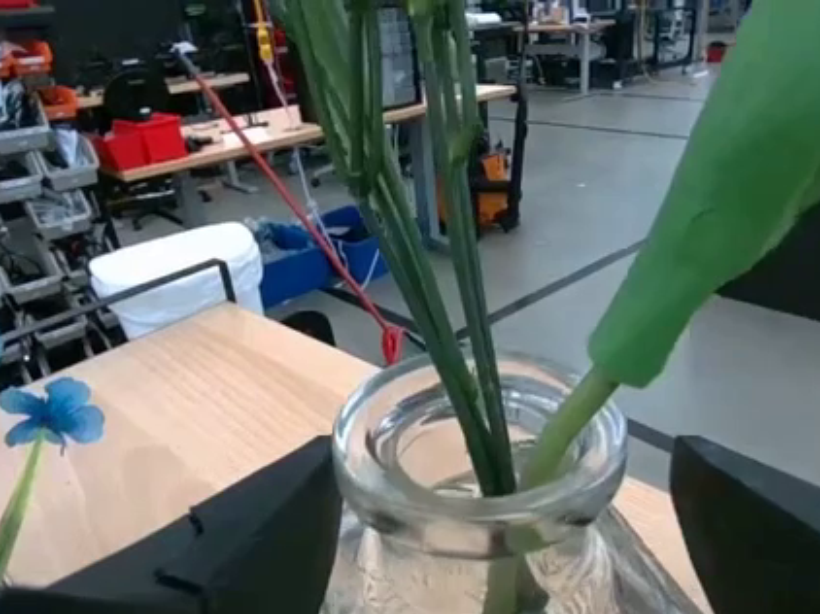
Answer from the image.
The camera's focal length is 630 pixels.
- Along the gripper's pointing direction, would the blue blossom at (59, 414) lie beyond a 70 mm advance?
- yes
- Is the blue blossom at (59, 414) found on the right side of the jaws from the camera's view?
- no
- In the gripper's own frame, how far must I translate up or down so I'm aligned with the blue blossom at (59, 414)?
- down 53 mm
